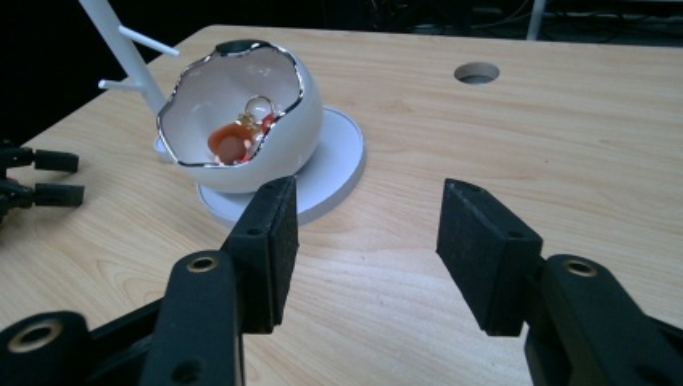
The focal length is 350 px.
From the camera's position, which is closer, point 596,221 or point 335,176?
point 596,221

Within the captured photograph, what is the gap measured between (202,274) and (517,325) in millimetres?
69

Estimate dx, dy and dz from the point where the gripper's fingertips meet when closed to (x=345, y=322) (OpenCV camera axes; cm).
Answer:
(-0.6, 8.0, 12.2)

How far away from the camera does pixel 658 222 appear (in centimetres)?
24.0

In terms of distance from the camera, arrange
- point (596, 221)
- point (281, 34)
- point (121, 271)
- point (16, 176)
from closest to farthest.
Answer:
point (596, 221), point (121, 271), point (16, 176), point (281, 34)

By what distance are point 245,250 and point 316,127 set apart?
22.5 centimetres

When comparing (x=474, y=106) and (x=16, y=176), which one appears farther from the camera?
(x=16, y=176)

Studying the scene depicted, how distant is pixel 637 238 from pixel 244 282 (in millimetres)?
272

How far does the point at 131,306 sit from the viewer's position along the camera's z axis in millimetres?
276

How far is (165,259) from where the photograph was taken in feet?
0.988

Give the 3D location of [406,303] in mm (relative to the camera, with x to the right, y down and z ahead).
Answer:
(44, 74, 235)

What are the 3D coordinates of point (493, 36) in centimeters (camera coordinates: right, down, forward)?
(71.7, -73.6, 163.4)

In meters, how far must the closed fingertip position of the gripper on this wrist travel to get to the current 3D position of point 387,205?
0.185

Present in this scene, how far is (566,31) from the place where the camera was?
5.394ft

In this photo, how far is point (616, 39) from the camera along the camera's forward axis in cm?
151.9

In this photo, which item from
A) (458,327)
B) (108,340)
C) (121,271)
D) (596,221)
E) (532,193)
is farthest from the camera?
(121,271)

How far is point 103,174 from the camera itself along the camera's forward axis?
40.8 centimetres

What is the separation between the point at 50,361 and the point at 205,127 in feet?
1.030

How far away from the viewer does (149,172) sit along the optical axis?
39.4 cm

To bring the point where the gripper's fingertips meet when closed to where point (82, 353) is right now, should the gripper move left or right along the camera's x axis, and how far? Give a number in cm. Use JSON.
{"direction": "left", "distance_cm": 5.1}

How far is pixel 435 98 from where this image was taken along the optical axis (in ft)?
1.260

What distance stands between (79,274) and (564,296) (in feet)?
1.220

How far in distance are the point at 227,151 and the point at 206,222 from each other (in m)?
0.068

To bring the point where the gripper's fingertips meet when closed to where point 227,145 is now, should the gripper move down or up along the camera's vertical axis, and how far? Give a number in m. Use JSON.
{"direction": "up", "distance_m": 0.050}

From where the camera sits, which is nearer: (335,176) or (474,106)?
(335,176)

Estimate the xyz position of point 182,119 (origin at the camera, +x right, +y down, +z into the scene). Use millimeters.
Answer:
(-143, -66, 316)

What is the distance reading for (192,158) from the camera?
1.024 ft
